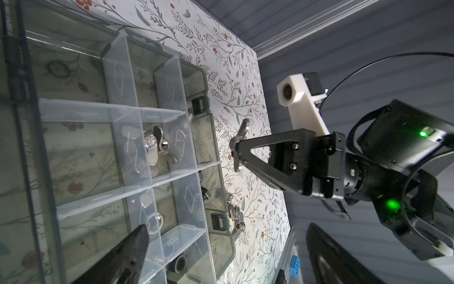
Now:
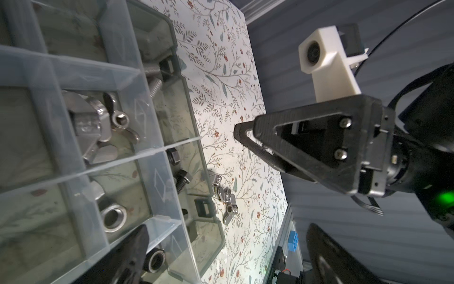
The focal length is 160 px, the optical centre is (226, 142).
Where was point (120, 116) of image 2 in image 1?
[164, 143]
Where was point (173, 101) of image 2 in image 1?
[199, 129]
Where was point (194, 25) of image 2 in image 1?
[217, 66]
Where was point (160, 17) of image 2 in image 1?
[198, 69]
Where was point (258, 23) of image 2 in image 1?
[268, 60]
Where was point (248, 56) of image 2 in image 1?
[258, 88]
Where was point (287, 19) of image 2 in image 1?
[294, 58]
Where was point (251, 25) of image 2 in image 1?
[262, 61]
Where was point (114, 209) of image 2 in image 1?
[155, 216]
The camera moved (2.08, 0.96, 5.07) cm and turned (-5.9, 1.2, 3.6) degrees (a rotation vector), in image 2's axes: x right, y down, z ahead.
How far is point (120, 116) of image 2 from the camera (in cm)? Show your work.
In image 1: (164, 143)
Lens distortion: small
Without the rotation = (164, 143) rotated by (5.9, -1.2, -3.6) degrees = (160, 130)
Shift in x = 160 - 120 = 40 px
Pixels from centre = 160 - 226 = -66 px
Depth = (focal length * move right - pixels from centre * move ahead) / shift = (160 * 2.08 - (-66) * 5.07) / 40 = (332.8 - (-334.62)) / 40 = 667.42 / 40 = 16.7 cm
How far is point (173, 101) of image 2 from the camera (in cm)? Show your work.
In image 1: (199, 129)
Lens distortion: small
Without the rotation = (199, 129) rotated by (5.9, -1.2, -3.6) degrees = (194, 114)
Shift in x = 194 - 173 = 21 px
Pixels from centre = 194 - 226 = -32 px
Depth = (focal length * move right - pixels from centre * move ahead) / shift = (160 * 2.08 - (-32) * 5.07) / 21 = (332.8 - (-162.24)) / 21 = 495.04 / 21 = 23.6 cm
